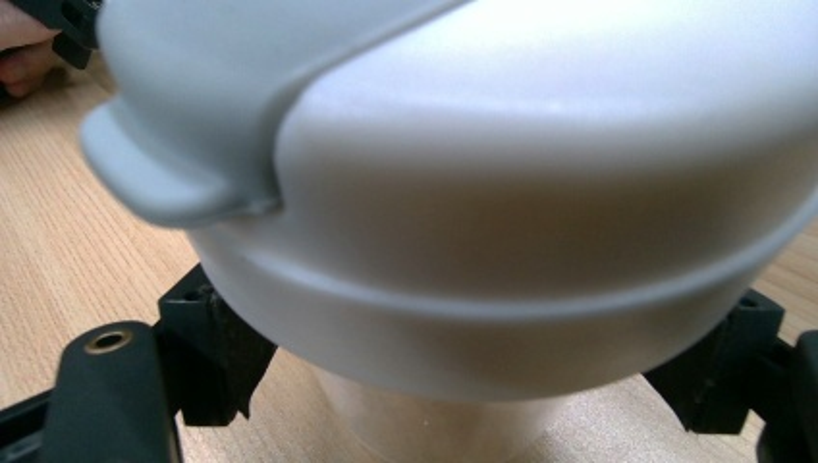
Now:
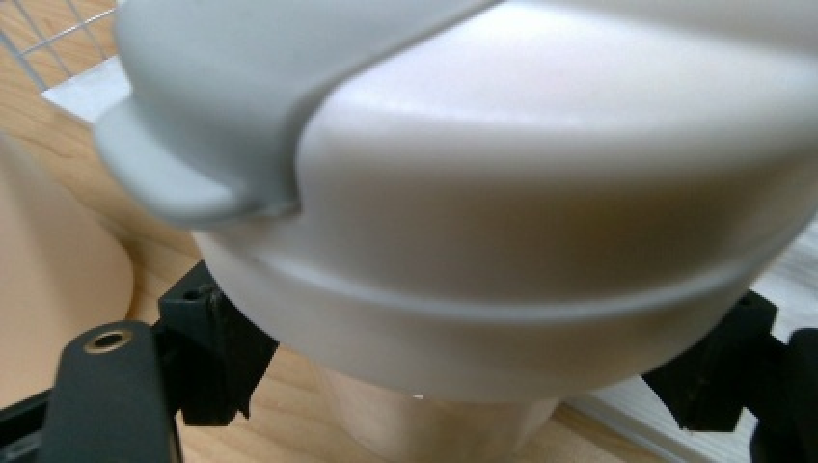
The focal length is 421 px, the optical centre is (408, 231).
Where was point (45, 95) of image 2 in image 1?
out of view
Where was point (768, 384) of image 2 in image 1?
on the gripper
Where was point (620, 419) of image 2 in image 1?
out of view
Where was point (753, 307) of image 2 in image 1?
on the gripper
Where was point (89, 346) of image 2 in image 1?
on the gripper
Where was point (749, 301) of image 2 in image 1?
on the gripper
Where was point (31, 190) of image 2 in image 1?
out of view
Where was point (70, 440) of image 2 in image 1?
on the gripper
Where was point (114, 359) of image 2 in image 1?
on the gripper
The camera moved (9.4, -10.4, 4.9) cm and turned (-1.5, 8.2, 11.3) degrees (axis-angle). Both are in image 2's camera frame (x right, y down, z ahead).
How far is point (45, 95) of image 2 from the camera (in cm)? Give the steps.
In image 1: out of view, so can't triangulate
Estimated depth ≈ 25.4 cm
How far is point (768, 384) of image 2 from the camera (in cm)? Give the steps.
In image 1: it moves with the camera, so can't triangulate
Estimated depth ≈ 6.6 cm
